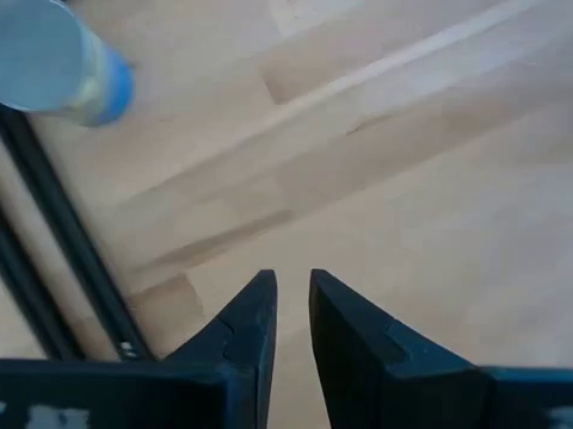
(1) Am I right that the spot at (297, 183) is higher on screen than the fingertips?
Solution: yes
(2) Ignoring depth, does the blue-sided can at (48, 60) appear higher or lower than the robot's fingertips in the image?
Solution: higher
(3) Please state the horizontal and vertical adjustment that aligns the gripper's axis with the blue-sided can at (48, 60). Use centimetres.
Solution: 13.0 cm left; 6.6 cm up
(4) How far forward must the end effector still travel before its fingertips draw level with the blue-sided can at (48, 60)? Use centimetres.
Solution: around 14.3 cm
